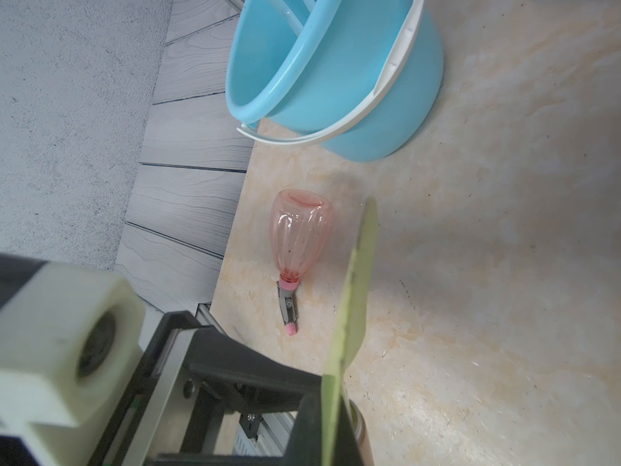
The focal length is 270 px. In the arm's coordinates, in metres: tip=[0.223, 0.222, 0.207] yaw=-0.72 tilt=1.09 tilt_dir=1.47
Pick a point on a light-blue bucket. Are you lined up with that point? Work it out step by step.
Light-blue bucket: pixel (336, 64)
Spot straight below the gripper: (503, 372)
Gap right in the picture: about -0.033 m
Gap up in the picture: about 0.215 m
Picture right, in the arm's axes = (cos(yaw), sin(yaw)) = (cos(-0.72), sin(-0.72)) = (0.752, -0.659)
Picture up, in the arm's axes = (-sin(yaw), cos(yaw)) = (0.659, 0.752)
Move = gap right * picture right + gap up * picture up = -0.033 * (0.752, -0.659) + 0.215 * (0.659, 0.752) = (0.117, 0.183) m
Target = tip + move = (0.223, 0.222) + (0.117, 0.183) = (0.340, 0.405) m
Length of the move = sqrt(0.117^2 + 0.183^2) = 0.217 m
Lined up (within 0.02 m)? 0.217 >= 0.02, so no
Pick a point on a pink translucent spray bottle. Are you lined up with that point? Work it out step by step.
Pink translucent spray bottle: pixel (301, 210)
Spot straight below the gripper: (503, 372)
Gap right in the picture: about -0.172 m
Gap up in the picture: about 0.169 m
Picture right, in the arm's axes = (cos(yaw), sin(yaw)) = (cos(-0.72), sin(-0.72)) = (0.752, -0.659)
Picture up, in the arm's axes = (-sin(yaw), cos(yaw)) = (0.659, 0.752)
Move = gap right * picture right + gap up * picture up = -0.172 * (0.752, -0.659) + 0.169 * (0.659, 0.752) = (-0.018, 0.240) m
Target = tip + move = (0.223, 0.222) + (-0.018, 0.240) = (0.205, 0.462) m
Length of the move = sqrt((-0.018)^2 + 0.240^2) = 0.241 m
Lined up (within 0.02 m)? 0.241 >= 0.02, so no
